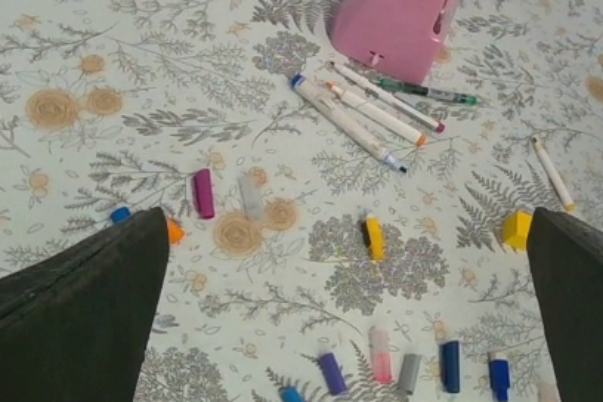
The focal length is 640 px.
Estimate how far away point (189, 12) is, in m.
0.617
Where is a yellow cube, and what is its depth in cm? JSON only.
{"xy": [510, 238], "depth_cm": 60.5}
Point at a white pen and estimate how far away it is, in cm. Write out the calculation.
Location: (306, 87)
Edges: (295, 76), (404, 171)
Size in the image = sqrt((404 - 295)^2 + (171 - 76)^2) = 145 px
Physical size ≈ 13.8 cm
Distance from the camera = focal length * physical size / size in the image = 640 * 13.8 / 145 = 60.9 cm
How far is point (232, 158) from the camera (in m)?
0.555
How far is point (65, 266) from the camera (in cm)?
10.3
